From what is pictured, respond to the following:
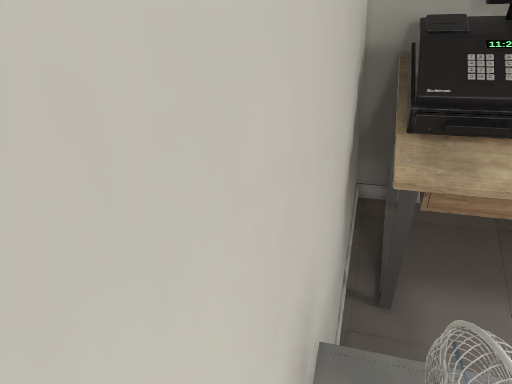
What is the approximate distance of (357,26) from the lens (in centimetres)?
105.2

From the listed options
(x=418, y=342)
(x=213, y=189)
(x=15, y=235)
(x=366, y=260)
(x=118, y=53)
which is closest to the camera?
(x=15, y=235)

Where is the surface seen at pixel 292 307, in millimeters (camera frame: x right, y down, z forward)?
(43, 136, 463)

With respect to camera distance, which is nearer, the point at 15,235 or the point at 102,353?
the point at 15,235

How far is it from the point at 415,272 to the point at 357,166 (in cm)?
58.1

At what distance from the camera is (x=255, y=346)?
1.010 feet

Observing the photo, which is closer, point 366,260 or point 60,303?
point 60,303

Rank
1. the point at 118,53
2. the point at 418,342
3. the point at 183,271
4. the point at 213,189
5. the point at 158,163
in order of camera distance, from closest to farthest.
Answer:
the point at 118,53 < the point at 158,163 < the point at 183,271 < the point at 213,189 < the point at 418,342

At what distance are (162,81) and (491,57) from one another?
1.272 meters

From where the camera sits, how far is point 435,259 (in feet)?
6.053

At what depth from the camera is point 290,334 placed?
0.469 m

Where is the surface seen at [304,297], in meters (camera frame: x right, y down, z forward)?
(0.069, 0.149, 0.557)

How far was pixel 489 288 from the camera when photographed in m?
1.715

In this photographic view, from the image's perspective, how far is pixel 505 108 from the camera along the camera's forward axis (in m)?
1.093

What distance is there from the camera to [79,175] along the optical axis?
10.4 cm

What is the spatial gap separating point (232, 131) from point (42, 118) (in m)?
0.127

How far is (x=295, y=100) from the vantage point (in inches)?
14.31

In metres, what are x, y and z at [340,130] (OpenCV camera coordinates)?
(0.184, -0.134, 0.859)

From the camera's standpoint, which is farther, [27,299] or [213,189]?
[213,189]

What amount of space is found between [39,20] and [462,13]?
1.594m

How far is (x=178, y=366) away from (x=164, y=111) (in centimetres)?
11.1

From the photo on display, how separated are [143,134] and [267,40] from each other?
0.157 m

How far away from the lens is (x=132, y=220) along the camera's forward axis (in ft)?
0.424
